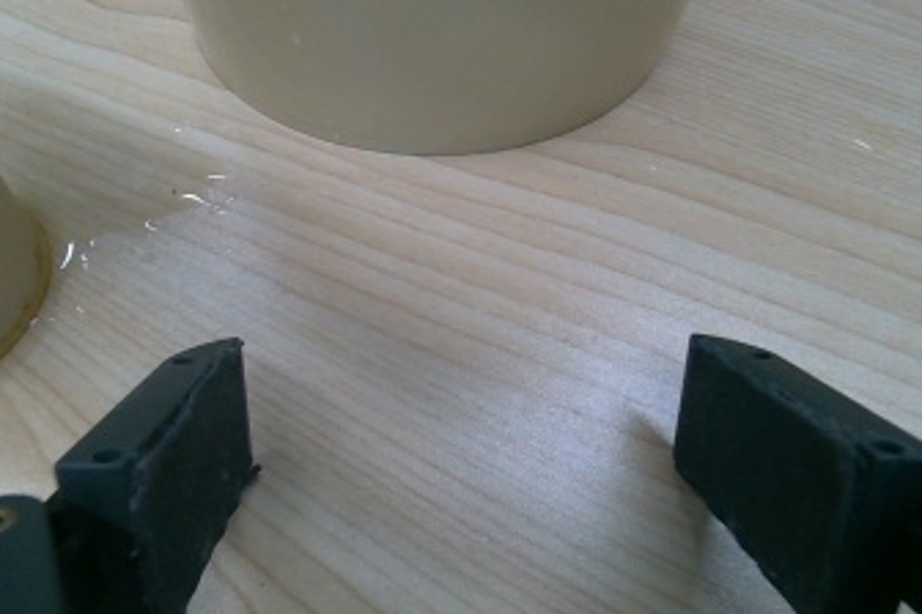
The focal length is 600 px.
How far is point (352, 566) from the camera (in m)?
0.10
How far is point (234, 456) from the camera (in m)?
0.09
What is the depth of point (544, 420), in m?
0.11
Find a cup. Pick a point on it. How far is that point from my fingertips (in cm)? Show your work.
Where the fingertips would meet: at (460, 363), depth: about 11.2 cm
Cup: at (404, 75), depth: about 12.1 cm
Ahead = object depth - fingertip depth = 12.1 - 11.2 = 0.9 cm
Right of the fingertips: about -1.1 cm
Down from the fingertips: about -5.8 cm
Total distance = sqrt(ahead^2 + right^2 + down^2) = sqrt(0.9^2 + (-1.1)^2 + (-5.8)^2) = 6.0 cm
